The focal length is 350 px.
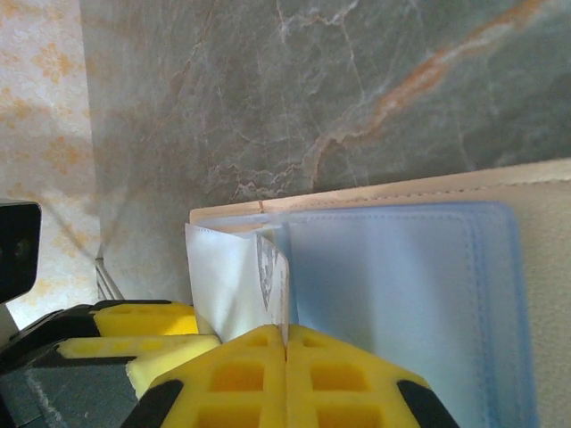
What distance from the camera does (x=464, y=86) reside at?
0.221 ft

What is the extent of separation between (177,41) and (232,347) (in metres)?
0.172

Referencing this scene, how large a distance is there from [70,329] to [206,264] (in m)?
0.079

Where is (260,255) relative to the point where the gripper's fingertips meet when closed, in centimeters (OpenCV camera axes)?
(-1.1, -1.9, 3.4)

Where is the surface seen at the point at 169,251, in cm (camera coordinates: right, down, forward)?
(-8.2, 2.8, 23.9)

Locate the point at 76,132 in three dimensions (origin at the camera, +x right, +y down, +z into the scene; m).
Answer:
(-0.349, -0.129, 0.567)

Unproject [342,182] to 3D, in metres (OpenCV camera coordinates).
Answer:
(0.015, -0.008, 0.097)

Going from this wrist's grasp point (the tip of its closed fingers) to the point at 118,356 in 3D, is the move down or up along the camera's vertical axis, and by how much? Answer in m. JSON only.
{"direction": "down", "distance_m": 0.019}

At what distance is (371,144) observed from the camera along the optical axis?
0.088 meters

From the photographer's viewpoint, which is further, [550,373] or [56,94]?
[56,94]

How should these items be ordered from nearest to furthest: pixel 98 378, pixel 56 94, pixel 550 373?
1. pixel 550 373
2. pixel 98 378
3. pixel 56 94

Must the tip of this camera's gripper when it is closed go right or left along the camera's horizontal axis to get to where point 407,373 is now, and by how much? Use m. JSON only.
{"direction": "right", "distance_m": 0.022}

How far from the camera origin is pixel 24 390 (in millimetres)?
122

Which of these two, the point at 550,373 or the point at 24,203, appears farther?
the point at 24,203

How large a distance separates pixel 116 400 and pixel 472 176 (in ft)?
0.440

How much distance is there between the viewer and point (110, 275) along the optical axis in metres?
0.487

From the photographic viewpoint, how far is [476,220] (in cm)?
6.7

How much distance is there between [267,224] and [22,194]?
57.9 centimetres

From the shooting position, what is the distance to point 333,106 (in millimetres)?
97

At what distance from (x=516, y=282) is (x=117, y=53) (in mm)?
354

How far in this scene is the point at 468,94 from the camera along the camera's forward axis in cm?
6.7

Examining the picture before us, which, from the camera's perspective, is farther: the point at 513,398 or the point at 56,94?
the point at 56,94

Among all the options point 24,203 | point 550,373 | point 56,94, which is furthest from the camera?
point 56,94

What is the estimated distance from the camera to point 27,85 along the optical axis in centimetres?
52.2

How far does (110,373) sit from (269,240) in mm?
73

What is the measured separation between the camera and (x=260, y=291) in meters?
0.129

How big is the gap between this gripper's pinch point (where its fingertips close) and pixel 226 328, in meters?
0.068
